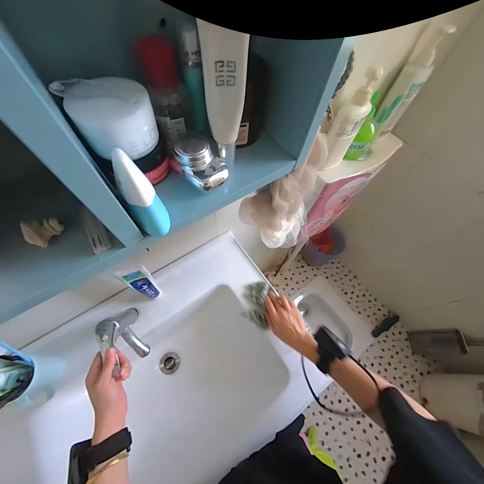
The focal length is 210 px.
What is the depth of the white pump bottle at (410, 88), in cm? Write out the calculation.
Opposite edges: (448, 24), (375, 138)
Physical size ≈ 37.2 cm
Apparent size = sqrt((448 - 375)^2 + (138 - 24)^2) = 135 px
Distance = focal length * physical size / apparent size = 210 * 37.2 / 135 = 57.9 cm
